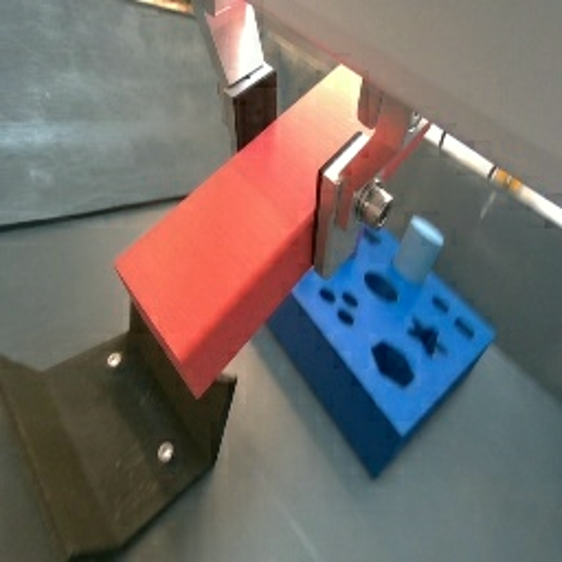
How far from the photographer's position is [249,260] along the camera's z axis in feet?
0.351

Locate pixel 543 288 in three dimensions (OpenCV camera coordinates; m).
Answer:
(0.360, 0.008, 0.454)

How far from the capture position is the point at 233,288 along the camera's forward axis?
0.103 metres

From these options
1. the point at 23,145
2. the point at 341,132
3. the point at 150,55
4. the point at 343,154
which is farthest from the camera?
the point at 150,55

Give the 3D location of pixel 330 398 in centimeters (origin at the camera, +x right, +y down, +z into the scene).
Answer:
(5.2, 8.2, 31.7)

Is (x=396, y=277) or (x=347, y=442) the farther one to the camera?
(x=396, y=277)

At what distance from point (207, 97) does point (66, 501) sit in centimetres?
45.7

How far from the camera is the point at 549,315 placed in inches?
17.74

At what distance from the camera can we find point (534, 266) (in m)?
0.459

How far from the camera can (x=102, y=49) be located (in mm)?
422

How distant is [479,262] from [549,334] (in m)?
0.110

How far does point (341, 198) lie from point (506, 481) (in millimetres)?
355

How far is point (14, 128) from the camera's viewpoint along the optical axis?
349mm

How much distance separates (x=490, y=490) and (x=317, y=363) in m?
0.191

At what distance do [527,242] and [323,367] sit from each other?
34.7 cm

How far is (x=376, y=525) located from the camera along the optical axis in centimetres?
26.8

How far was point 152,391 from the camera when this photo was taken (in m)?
0.271

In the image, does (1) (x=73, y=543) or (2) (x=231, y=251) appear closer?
(2) (x=231, y=251)

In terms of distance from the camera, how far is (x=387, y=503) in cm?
28.3

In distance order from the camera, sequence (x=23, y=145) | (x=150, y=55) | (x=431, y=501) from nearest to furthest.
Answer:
(x=431, y=501)
(x=23, y=145)
(x=150, y=55)

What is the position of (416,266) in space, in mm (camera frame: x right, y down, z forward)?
(172, -13, 415)

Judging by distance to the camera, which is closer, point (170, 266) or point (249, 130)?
point (170, 266)

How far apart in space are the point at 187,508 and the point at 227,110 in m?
0.199
